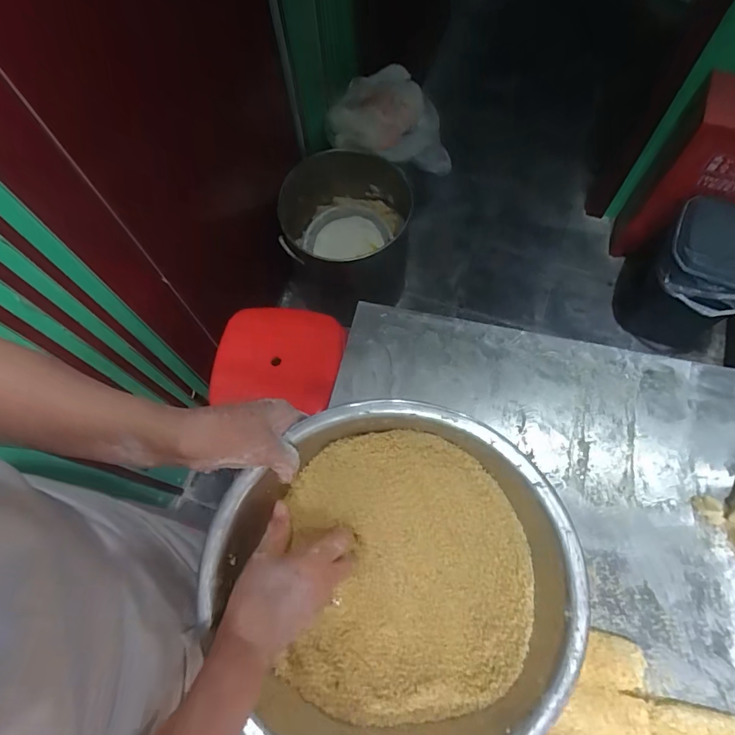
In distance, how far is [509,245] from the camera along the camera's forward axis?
5.764 ft

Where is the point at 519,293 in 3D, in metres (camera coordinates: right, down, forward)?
(0.596, -0.291, 1.793)

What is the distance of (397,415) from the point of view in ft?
1.38

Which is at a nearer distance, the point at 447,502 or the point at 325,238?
the point at 447,502

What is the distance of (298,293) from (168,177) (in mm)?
659

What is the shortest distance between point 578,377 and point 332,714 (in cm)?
51.4

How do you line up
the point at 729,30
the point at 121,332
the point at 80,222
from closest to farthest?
1. the point at 80,222
2. the point at 121,332
3. the point at 729,30

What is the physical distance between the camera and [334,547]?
431 millimetres

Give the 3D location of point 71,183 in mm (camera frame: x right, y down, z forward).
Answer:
(-460, -286, 712)

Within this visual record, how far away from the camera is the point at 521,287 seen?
177.5 centimetres

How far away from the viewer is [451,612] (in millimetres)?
466

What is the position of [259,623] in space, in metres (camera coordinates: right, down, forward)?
(-0.088, 0.207, 0.372)

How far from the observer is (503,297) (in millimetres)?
1823

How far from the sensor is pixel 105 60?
91.6 cm

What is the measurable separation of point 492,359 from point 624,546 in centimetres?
29.0

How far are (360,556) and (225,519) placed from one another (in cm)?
15.2

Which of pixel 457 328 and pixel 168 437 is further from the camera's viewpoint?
pixel 457 328

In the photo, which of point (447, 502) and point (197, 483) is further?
point (197, 483)

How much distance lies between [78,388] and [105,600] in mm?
167

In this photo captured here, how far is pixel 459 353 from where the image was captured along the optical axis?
681 millimetres

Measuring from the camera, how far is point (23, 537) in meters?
0.23

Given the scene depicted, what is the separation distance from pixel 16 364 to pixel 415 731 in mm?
481

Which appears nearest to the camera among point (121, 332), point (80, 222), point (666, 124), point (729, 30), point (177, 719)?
point (177, 719)
